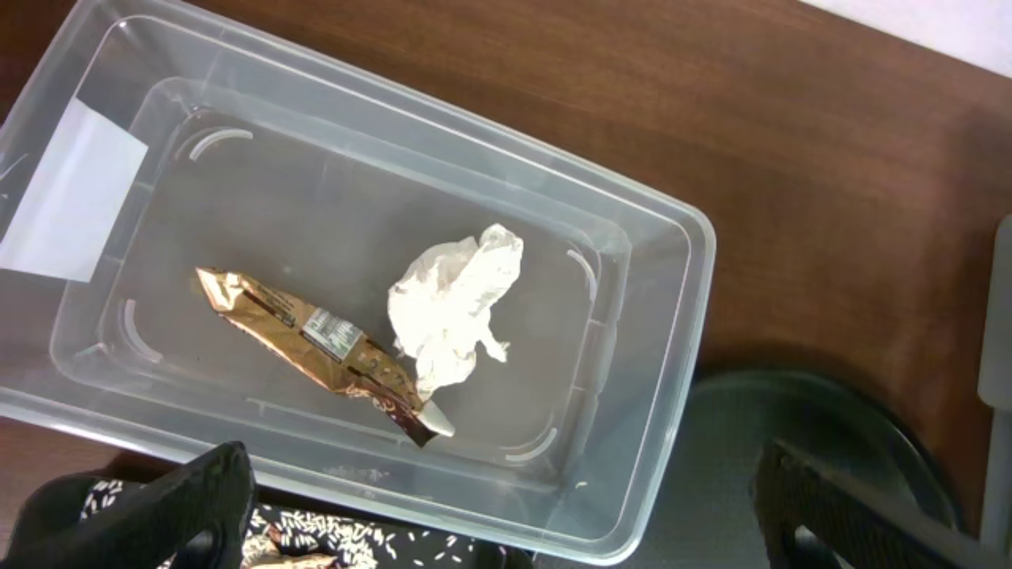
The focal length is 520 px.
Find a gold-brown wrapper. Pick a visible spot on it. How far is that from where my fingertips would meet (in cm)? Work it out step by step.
Where the fingertips would meet: pixel (502, 467), depth ≈ 9.5 cm
Gold-brown wrapper: pixel (318, 340), depth ≈ 29.7 cm
Forward = object depth − fingertip depth = 29.7 − 9.5 = 20.2 cm
Right of the fingertips ≈ -10.8 cm
Down from the fingertips ≈ -0.2 cm
Total distance = √(forward² + right² + down²) = √(20.2² + (-10.8)² + (-0.2)²) = 22.9 cm
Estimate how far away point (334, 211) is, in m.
0.330
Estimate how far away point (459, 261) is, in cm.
30.4
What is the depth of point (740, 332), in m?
0.390
